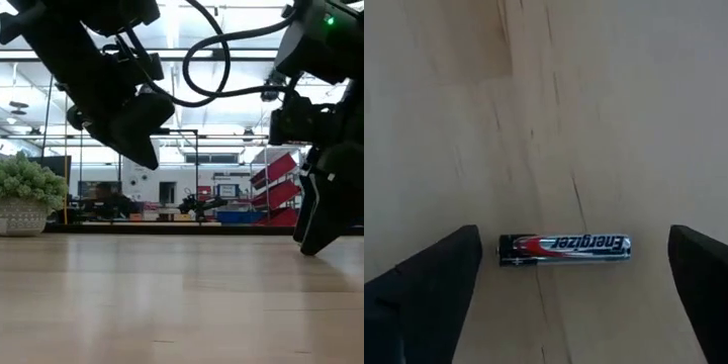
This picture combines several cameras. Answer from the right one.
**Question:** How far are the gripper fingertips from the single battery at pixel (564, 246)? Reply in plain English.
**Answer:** 0.4 centimetres away.

